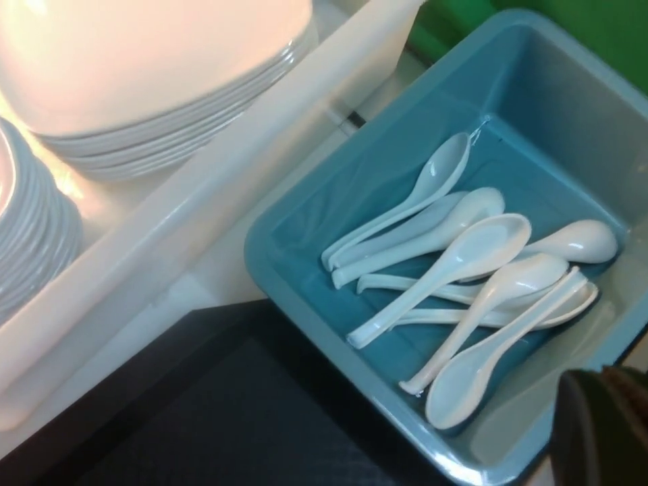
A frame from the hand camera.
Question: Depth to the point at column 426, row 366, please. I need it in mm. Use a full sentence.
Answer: In camera coordinates, the point at column 426, row 366 has a depth of 463 millimetres.

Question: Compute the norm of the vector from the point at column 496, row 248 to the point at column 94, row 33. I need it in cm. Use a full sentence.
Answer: Between the point at column 496, row 248 and the point at column 94, row 33, the distance is 35.5 centimetres.

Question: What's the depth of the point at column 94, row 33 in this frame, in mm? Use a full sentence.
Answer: Relative to the camera, the point at column 94, row 33 sits at a depth of 500 millimetres.

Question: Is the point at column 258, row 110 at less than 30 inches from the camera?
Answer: yes

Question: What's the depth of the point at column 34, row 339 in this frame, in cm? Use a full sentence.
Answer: In camera coordinates, the point at column 34, row 339 has a depth of 33.4 centimetres.

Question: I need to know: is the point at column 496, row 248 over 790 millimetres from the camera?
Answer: no

